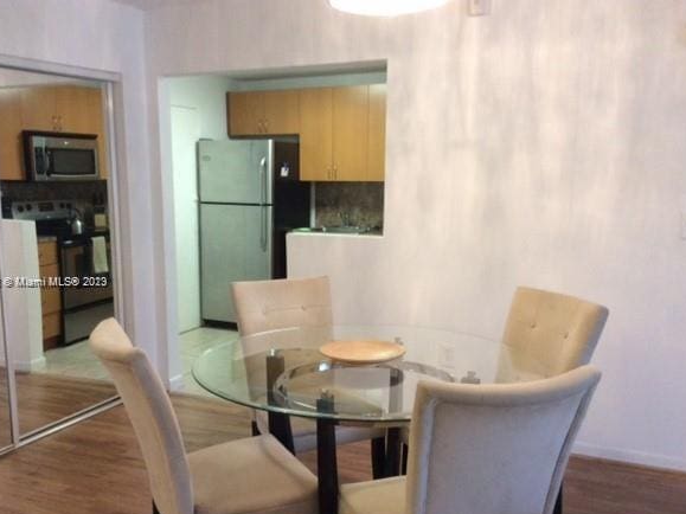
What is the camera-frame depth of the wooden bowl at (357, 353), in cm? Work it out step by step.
Edges: (320, 351), (405, 351)
Real size parallel to the image plane: about 31.7 cm
Size in the image = 405 - 320 = 85 px
Focal length: about 630 px
Distance from the camera = focal length * real size / size in the image = 630 * 31.7 / 85 = 235.0 cm
